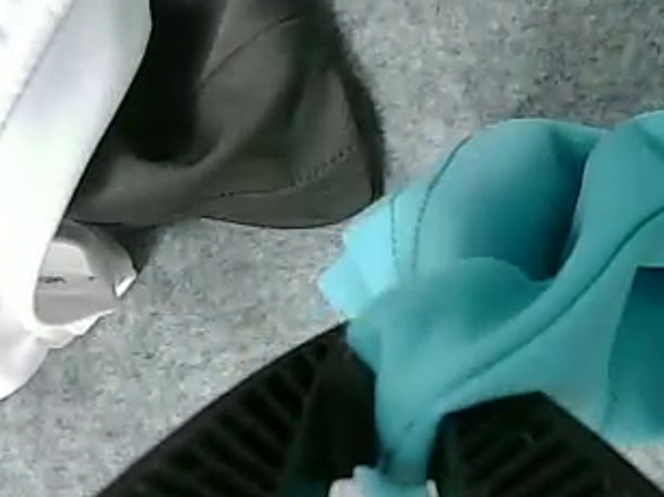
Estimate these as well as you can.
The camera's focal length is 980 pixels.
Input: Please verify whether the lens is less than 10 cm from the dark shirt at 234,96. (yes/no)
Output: No.
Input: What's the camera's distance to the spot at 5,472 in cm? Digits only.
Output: 31.4
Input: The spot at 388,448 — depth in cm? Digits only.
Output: 12.1
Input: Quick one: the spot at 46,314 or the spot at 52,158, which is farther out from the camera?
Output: spot at 46,314
